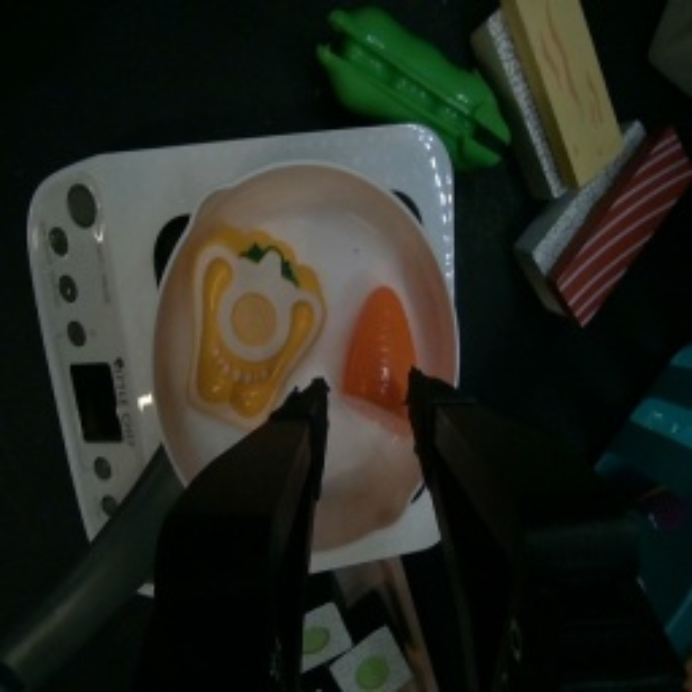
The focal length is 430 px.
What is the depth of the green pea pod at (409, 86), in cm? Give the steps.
True size ~ 7.9 cm
Edge pixels: (336, 40), (500, 145)
Apparent size = sqrt((500 - 336)**2 + (145 - 40)**2) = 195 px
Depth = focal length * true size / apparent size = 430 * 7.9 / 195 = 17.4 cm
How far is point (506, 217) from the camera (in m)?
0.218
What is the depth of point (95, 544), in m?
0.166
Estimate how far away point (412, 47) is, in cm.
17.3
